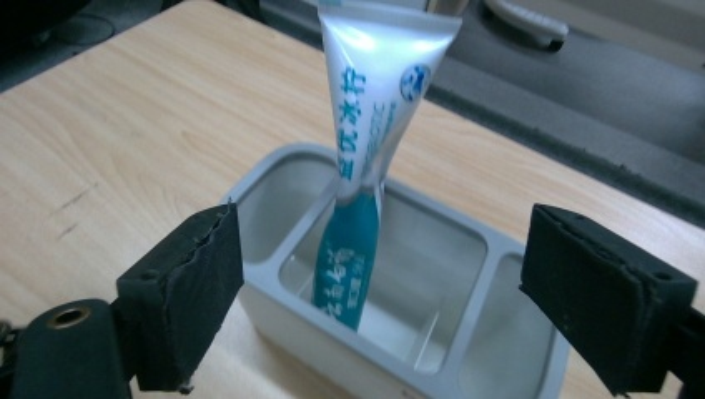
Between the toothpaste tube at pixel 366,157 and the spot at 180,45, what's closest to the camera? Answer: toothpaste tube at pixel 366,157
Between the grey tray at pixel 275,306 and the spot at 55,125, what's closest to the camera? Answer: grey tray at pixel 275,306
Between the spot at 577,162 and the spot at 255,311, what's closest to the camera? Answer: spot at 255,311
